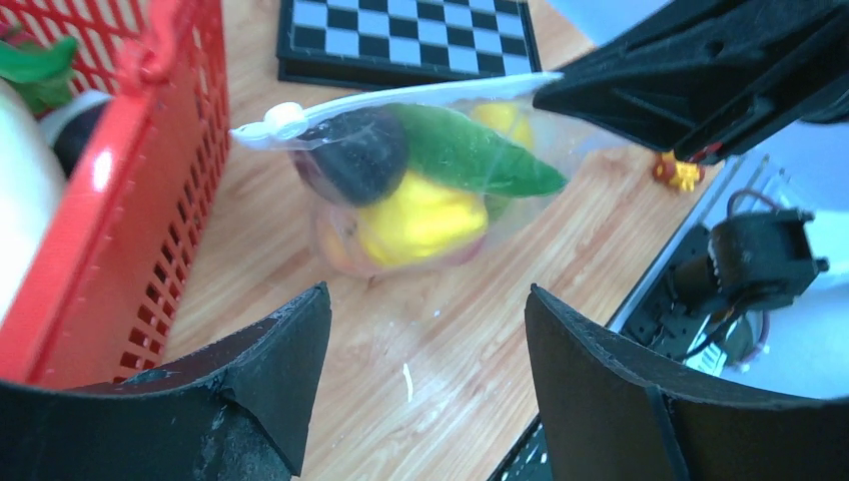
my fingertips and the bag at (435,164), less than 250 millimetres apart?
yes
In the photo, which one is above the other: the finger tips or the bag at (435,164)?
the bag at (435,164)
